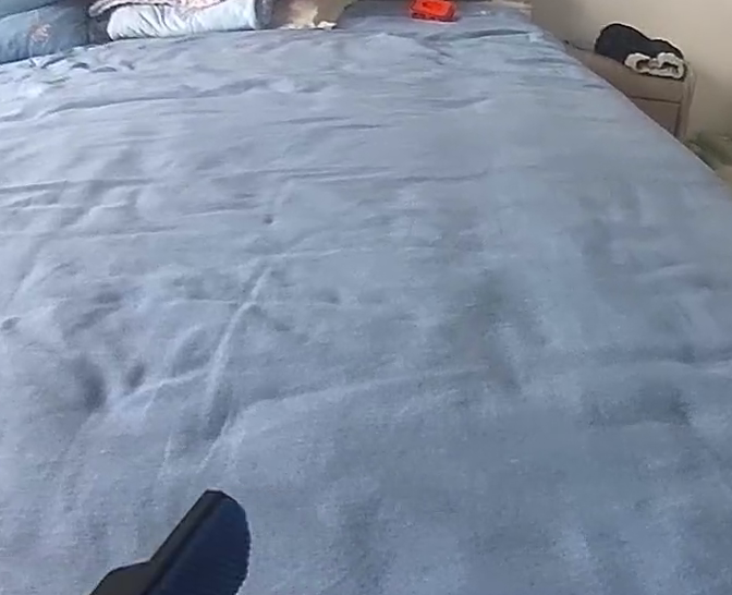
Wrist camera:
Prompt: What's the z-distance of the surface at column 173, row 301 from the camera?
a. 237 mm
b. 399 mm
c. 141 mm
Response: b

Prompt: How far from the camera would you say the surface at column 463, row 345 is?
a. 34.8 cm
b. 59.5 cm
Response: a

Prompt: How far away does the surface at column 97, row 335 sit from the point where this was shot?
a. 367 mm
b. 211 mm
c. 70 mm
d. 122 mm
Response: a

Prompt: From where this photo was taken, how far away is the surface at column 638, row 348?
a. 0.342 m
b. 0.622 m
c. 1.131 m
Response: a

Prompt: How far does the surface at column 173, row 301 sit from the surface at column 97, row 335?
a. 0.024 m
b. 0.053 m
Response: b

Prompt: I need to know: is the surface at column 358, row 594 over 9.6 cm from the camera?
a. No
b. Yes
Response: b

